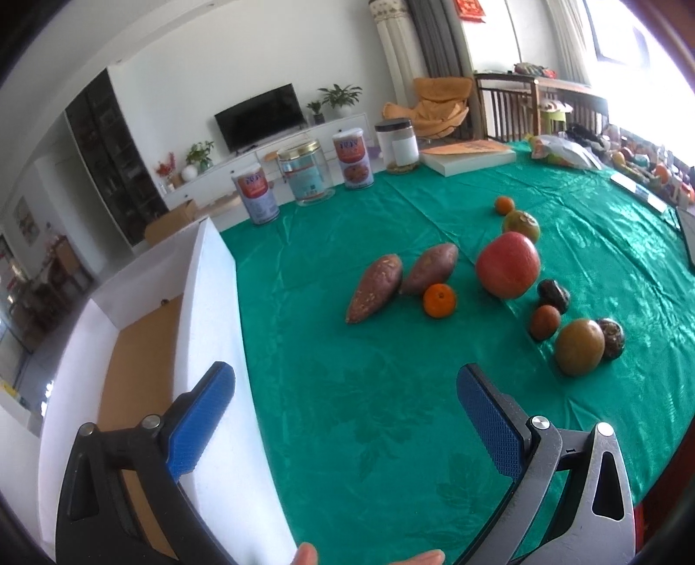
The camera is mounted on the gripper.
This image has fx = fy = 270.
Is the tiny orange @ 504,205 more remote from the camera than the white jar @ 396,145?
No
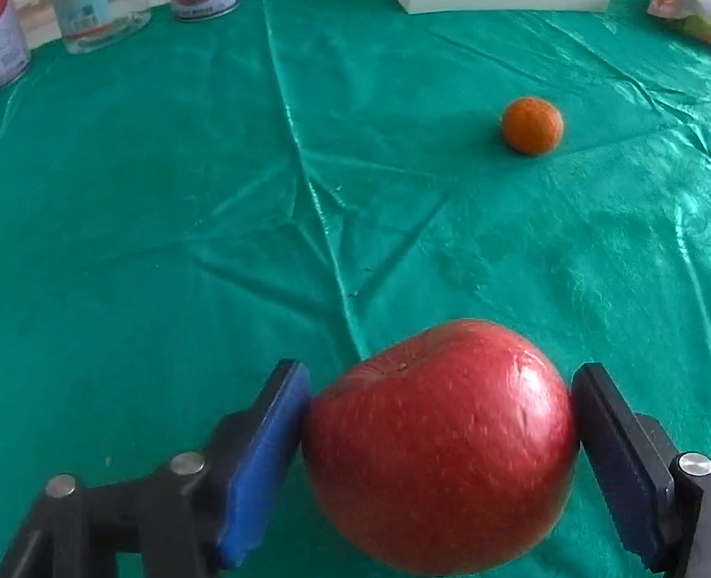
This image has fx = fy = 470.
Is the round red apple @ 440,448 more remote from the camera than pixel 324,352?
No
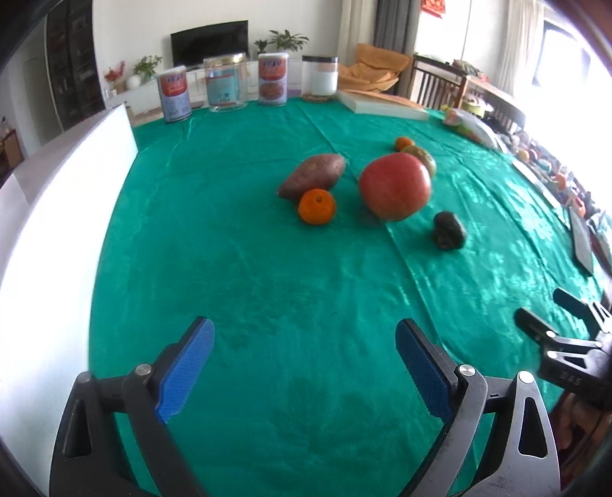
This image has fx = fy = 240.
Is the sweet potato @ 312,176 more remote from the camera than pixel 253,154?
No
